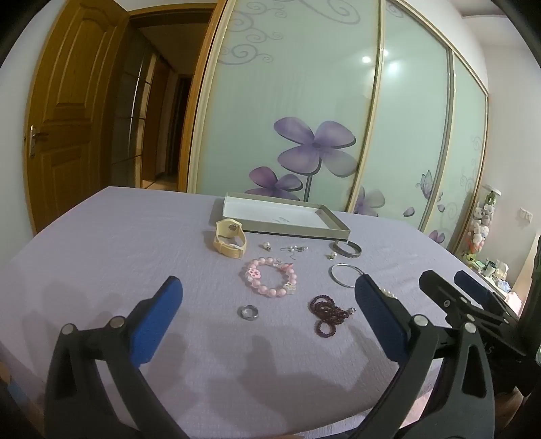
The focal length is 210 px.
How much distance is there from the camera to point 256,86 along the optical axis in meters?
0.765

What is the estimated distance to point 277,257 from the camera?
35.6cm

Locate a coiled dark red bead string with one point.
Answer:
[329, 314]

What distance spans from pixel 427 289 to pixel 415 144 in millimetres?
1339

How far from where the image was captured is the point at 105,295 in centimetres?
18.5

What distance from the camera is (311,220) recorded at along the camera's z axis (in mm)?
559

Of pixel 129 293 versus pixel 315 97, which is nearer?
pixel 129 293

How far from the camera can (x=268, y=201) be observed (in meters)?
0.601

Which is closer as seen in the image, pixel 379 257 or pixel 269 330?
pixel 269 330

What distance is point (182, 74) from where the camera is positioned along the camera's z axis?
276.7cm

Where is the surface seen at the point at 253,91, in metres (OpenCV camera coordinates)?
(-0.072, -0.560, 0.773)

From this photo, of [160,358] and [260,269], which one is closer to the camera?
[160,358]

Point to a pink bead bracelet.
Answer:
[269,277]

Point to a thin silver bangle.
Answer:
[344,275]

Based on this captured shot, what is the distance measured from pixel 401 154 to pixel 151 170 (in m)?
3.369

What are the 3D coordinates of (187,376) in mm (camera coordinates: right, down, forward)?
(-74, 139, 136)

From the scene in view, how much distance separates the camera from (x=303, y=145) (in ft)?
2.995

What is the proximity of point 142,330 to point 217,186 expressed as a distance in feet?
2.969

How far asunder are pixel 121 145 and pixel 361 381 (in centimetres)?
248.9

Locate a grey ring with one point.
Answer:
[249, 311]

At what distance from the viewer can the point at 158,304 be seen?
0.077 meters
